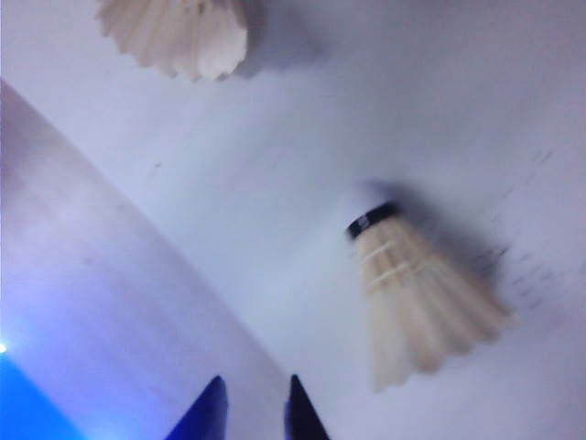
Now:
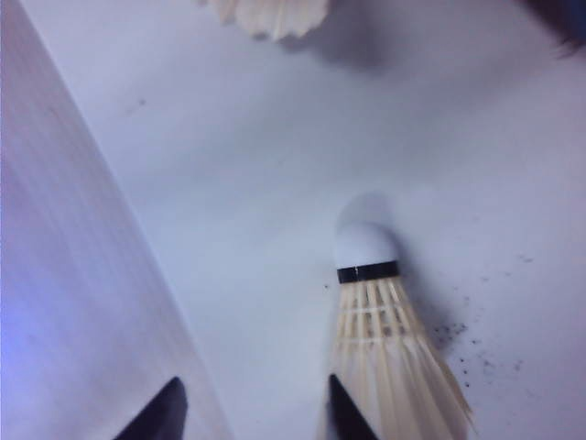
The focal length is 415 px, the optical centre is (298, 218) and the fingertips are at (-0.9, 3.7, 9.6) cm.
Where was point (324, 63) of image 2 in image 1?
[279, 72]
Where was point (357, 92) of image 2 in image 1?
[315, 81]
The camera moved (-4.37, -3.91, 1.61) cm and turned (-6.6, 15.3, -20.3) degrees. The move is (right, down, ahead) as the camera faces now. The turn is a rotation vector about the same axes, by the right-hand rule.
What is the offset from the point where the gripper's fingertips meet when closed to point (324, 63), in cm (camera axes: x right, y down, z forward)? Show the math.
Match in image 1: (279, 72)
Lens distortion: small
Corrected for the turn = (279, 72) rotated by (6.6, -15.3, 20.3) degrees = (229, -7)
Shift in x = 229 - 324 = -95 px
Pixels from centre = 229 - 298 = -69 px
Depth = (focal length * move right - pixels from centre * move ahead) / shift = (415 * (-4.37) - (-69) * 1.61) / (-95) = (-1813.55 - (-111.09)) / (-95) = -1702.46 / (-95) = 17.9 cm
Right of the camera = (x - centre x) * depth / focal length = (324 - 298) * 17.9 / 415 = 1.1 cm
Down from the camera = (y - centre y) * depth / focal length = (63 - 218) * 17.9 / 415 = -6.7 cm
From the fingertips = (right, down, depth) - fingertips = (1.1, -6.7, 17.9) - (-0.9, 3.7, 9.6) = (2.0, -10.4, 8.3) cm
If I closed now, would that point be between the fingertips? no
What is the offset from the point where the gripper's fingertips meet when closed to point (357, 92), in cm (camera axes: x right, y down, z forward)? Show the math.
Match in image 1: (315, 81)
Lens distortion: small
Corrected for the turn = (315, 81) rotated by (6.6, -15.3, 20.3) degrees = (262, 20)
Shift in x = 262 - 357 = -95 px
Pixels from centre = 262 - 298 = -36 px
Depth = (focal length * move right - pixels from centre * move ahead) / shift = (415 * (-4.37) - (-36) * 1.61) / (-95) = (-1813.55 - (-57.96)) / (-95) = -1755.59 / (-95) = 18.5 cm
Right of the camera = (x - centre x) * depth / focal length = (357 - 298) * 18.5 / 415 = 2.6 cm
Down from the camera = (y - centre y) * depth / focal length = (92 - 218) * 18.5 / 415 = -5.6 cm
From the fingertips = (right, down, depth) - fingertips = (2.6, -5.6, 18.5) - (-0.9, 3.7, 9.6) = (3.5, -9.3, 8.9) cm
If I closed now, would that point be between the fingertips? no
